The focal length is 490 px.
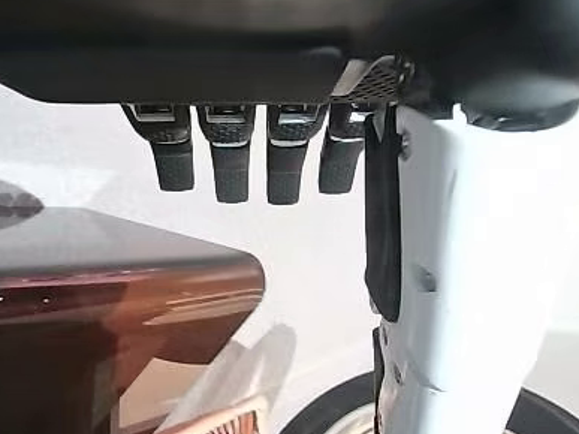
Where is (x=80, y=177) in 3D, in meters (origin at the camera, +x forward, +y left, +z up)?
(0.605, 0.270, 0.050)

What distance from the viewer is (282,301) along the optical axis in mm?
882

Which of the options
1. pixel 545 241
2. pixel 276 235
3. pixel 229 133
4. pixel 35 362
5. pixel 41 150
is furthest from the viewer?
pixel 276 235

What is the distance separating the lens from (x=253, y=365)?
2.714 ft

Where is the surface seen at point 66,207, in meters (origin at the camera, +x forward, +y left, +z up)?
(0.593, 0.283, 0.012)

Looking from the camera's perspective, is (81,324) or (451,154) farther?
(81,324)

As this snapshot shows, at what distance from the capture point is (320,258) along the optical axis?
97.0 cm

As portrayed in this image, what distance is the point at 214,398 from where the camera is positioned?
2.505ft

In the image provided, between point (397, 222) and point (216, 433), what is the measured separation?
0.288 metres

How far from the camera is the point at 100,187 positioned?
62.5 cm

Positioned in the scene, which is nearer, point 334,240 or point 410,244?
point 410,244

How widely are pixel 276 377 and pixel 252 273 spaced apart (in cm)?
54.7

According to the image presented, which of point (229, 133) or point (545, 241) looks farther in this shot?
point (229, 133)

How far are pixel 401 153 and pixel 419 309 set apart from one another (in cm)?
2.2

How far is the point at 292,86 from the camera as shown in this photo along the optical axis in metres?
0.069

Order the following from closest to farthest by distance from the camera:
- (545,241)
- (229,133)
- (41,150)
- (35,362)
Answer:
(545,241)
(229,133)
(35,362)
(41,150)

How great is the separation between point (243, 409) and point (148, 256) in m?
0.125

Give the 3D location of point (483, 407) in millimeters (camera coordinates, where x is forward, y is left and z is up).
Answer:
(70, -28, -28)

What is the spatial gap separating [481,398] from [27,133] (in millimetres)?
608

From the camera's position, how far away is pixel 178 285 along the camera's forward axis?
1.101ft

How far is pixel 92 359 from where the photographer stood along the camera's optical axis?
1.008ft

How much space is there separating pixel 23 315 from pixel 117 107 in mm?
438

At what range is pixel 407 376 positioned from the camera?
7.1cm
